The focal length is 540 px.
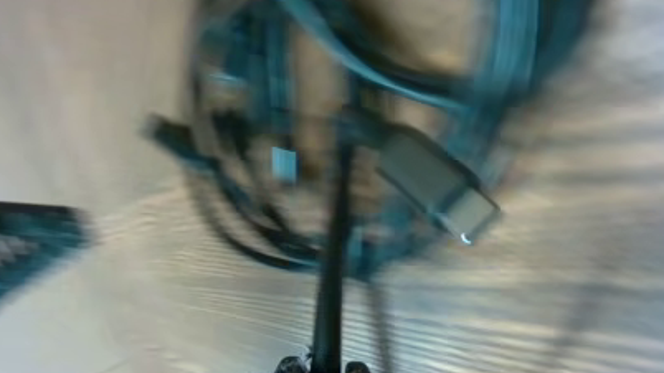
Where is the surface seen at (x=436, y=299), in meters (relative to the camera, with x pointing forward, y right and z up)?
(0.185, 0.036, -0.039)

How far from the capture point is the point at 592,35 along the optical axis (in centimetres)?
11.3

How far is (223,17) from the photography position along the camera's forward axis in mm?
228

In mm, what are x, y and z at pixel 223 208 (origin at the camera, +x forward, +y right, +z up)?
(295, -59, -12)

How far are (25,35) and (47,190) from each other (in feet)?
1.09

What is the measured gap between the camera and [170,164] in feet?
1.16

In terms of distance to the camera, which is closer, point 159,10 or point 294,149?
point 294,149

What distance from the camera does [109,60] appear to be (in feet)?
1.25

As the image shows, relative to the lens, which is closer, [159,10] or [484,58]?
[484,58]

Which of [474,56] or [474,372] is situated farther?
[474,372]

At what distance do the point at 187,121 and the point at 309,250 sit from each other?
119mm

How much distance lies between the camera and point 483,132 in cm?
14.0

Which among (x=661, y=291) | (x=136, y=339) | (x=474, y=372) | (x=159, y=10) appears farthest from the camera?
(x=136, y=339)

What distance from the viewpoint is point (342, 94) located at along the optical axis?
0.607 ft

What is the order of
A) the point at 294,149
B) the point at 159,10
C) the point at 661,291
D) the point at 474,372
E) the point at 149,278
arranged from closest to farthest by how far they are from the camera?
1. the point at 661,291
2. the point at 474,372
3. the point at 294,149
4. the point at 159,10
5. the point at 149,278

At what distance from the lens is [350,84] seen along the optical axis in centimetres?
17.5

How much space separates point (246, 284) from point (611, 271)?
23.1 centimetres

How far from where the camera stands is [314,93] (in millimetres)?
199

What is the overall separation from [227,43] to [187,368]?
0.40 meters

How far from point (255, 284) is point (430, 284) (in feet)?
0.49

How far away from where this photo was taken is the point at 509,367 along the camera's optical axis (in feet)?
0.55

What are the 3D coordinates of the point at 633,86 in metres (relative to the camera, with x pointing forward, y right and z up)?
(0.110, 0.063, 0.021)

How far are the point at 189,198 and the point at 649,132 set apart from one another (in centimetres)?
28.8
